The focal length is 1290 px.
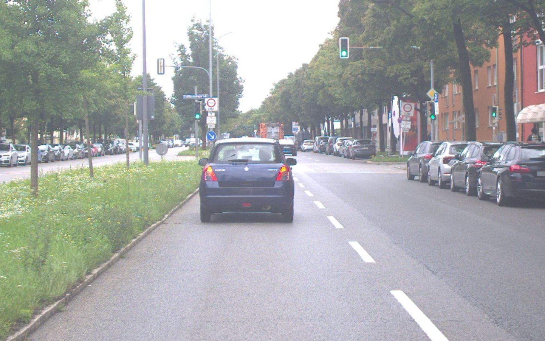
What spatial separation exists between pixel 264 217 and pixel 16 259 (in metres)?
10.6

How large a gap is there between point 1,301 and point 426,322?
12.2 feet

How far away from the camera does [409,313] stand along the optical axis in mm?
11476

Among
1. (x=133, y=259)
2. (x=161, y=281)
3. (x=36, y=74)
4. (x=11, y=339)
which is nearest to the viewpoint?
(x=11, y=339)

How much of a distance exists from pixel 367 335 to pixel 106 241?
512 cm

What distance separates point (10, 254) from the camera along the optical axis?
38.4 feet

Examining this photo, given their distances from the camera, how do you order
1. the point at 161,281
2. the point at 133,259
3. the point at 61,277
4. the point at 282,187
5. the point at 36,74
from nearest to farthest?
the point at 61,277
the point at 161,281
the point at 133,259
the point at 282,187
the point at 36,74

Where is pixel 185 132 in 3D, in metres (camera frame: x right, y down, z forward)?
(-5.22, -2.29, 78.01)

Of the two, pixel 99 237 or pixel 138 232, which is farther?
pixel 138 232

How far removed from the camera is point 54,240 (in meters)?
13.1

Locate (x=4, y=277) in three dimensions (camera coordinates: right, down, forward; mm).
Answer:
(-2095, 833, 10113)

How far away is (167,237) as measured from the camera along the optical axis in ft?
64.7

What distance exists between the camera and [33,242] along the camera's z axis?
1341cm

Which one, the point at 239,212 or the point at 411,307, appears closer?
the point at 411,307

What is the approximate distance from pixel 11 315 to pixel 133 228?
683cm

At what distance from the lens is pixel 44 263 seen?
11.4 metres

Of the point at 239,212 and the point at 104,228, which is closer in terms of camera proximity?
the point at 104,228

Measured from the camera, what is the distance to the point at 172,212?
23.6m

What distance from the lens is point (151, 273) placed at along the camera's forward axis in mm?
14666

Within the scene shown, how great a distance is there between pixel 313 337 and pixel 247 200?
11.9 m

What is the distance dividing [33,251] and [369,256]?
5.72 meters

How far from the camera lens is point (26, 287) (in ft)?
34.1

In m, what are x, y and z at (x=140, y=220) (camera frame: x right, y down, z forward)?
(-1.65, 0.61, 16.08)
